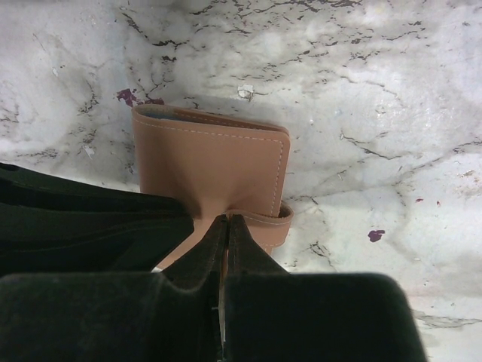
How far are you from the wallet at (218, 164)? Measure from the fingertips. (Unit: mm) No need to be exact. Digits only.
31
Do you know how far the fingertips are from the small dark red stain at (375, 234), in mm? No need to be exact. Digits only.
82
